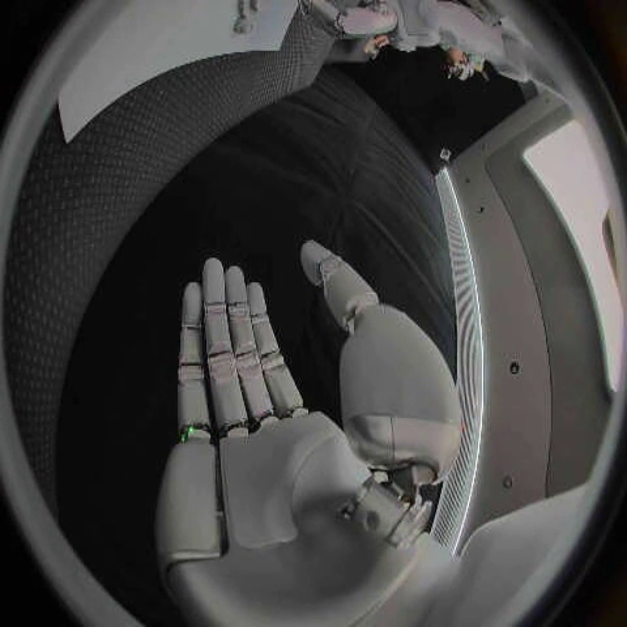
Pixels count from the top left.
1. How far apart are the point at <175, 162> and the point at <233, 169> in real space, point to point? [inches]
3.8 inches
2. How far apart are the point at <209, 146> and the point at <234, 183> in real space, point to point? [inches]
3.5 inches
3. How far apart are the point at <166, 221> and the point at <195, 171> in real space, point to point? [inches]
3.4 inches
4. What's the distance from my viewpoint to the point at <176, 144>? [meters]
0.159 meters
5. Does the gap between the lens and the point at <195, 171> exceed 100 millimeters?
Yep
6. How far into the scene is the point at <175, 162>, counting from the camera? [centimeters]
17.9 centimeters
